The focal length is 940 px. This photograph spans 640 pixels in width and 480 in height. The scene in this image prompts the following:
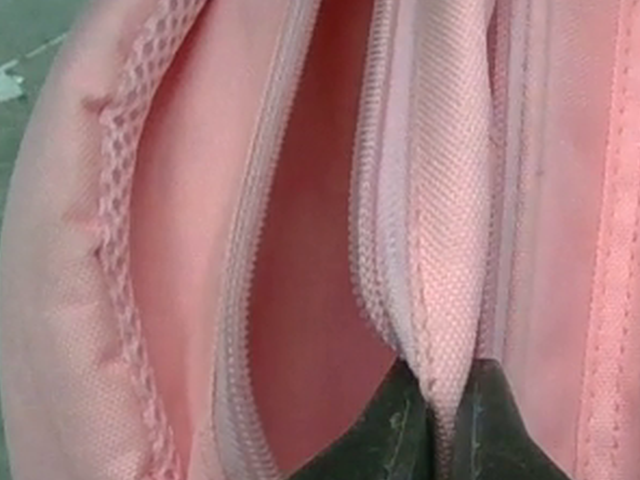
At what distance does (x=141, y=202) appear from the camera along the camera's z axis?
6.73 inches

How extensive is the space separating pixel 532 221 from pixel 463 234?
0.040m

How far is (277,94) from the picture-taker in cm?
16.8

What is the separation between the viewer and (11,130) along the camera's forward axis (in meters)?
0.337

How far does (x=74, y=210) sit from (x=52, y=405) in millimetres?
32

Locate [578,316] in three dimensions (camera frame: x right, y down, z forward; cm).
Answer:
(4.7, 1.4, 16.5)

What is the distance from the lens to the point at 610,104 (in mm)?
176

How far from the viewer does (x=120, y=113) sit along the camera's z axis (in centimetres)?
17.1

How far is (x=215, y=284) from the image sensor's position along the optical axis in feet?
0.530

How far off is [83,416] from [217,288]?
0.094 feet

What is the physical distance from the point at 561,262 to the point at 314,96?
5.5 cm

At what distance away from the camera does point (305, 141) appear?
0.176m

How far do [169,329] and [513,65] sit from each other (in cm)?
7.5

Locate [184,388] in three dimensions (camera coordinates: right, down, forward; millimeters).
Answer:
(-21, 24, 158)

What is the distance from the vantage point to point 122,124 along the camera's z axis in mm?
170

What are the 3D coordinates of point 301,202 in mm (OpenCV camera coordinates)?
(-3, -7, 173)

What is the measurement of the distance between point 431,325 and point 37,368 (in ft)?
0.233

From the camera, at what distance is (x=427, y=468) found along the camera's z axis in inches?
3.74
